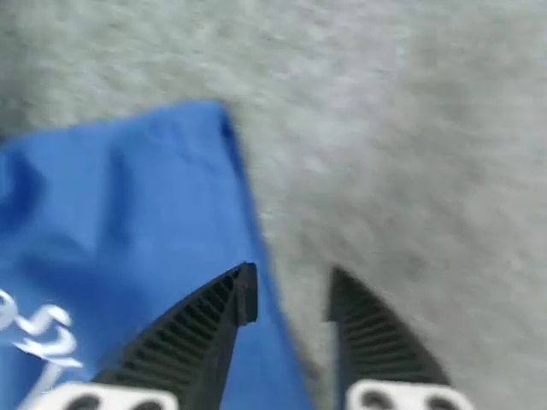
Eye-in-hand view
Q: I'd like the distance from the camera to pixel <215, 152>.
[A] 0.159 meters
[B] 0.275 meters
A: A
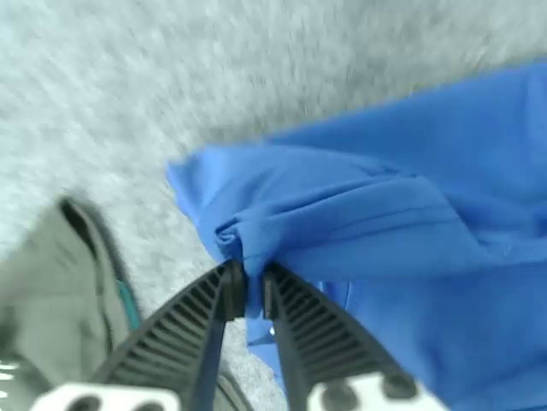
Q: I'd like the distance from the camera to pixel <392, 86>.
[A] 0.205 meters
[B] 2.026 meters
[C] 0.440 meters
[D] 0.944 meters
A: A
